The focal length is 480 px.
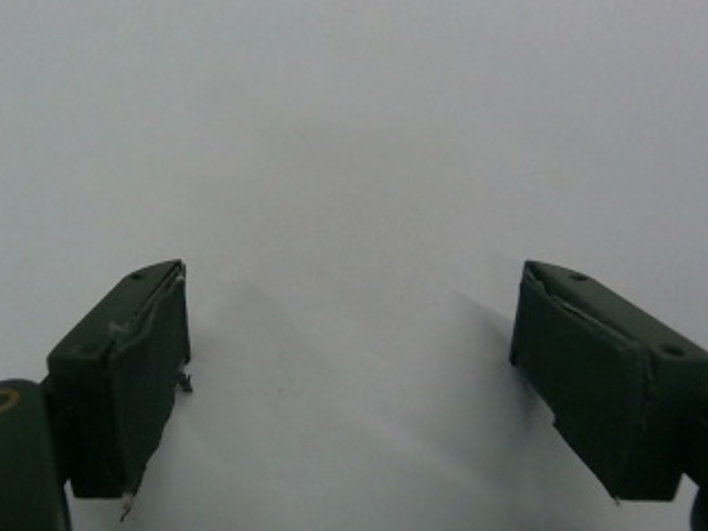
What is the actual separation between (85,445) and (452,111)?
0.426ft

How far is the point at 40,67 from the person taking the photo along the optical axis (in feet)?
0.47

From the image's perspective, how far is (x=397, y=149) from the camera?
0.14m

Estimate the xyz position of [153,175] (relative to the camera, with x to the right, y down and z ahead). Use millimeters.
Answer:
(-54, -24, 126)

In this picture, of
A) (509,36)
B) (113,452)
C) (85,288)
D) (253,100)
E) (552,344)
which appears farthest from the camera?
(509,36)

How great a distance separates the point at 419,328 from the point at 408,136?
0.06 metres

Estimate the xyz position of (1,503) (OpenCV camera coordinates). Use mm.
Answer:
(-35, 23, 44)

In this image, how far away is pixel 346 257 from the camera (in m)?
0.12

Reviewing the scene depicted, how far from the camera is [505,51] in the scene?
6.48 inches

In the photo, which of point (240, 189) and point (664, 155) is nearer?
point (240, 189)

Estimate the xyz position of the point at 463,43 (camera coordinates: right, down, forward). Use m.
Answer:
(0.036, -0.075, 0.165)

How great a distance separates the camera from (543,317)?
0.09 m

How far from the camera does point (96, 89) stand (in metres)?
0.14

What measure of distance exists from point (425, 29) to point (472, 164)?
0.06 metres

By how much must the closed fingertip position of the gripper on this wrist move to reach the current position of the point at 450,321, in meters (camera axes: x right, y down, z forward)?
(0.024, 0.007, 0.003)

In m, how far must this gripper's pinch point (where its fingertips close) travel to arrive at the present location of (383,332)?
0.01

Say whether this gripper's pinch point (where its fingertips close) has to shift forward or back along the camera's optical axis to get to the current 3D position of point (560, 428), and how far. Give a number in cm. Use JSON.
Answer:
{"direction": "back", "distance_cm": 3.2}

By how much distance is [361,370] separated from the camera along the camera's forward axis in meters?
0.11

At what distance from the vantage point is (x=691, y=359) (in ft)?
0.21

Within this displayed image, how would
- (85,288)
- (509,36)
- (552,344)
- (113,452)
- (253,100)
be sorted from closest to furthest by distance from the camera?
(113,452)
(552,344)
(85,288)
(253,100)
(509,36)

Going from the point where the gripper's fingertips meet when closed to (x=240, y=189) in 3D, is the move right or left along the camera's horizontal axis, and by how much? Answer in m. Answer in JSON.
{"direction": "left", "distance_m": 0.029}

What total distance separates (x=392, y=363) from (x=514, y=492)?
0.113 ft

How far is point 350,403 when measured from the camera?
0.10 metres

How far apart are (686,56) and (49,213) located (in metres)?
0.20

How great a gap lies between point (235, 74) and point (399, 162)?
60 millimetres

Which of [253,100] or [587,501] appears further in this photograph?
[253,100]

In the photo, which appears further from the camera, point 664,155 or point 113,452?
point 664,155
